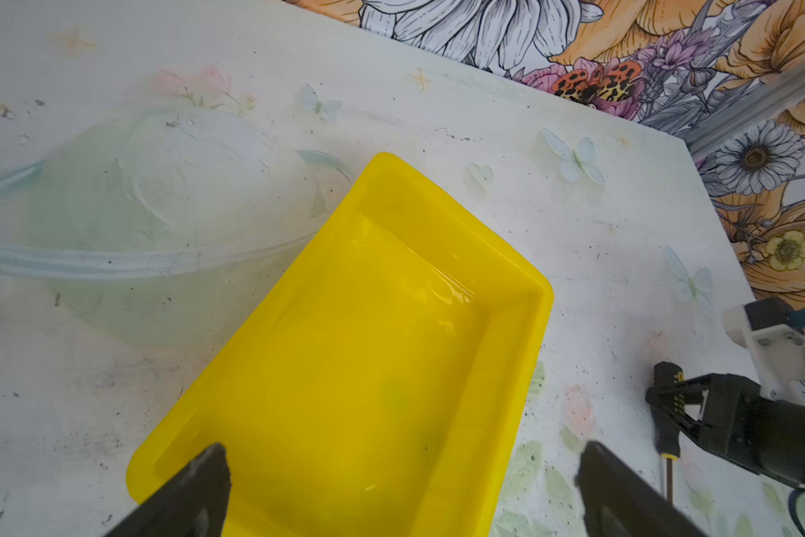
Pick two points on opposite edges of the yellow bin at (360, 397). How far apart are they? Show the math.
Actual size ≈ 17.0 cm
Opposite edges: (250, 316), (493, 513)
Size in pixels = √((493 - 250)² + (513 - 316)²) = 313 px
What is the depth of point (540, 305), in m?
0.275
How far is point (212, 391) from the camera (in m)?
0.174
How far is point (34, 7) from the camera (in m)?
0.281
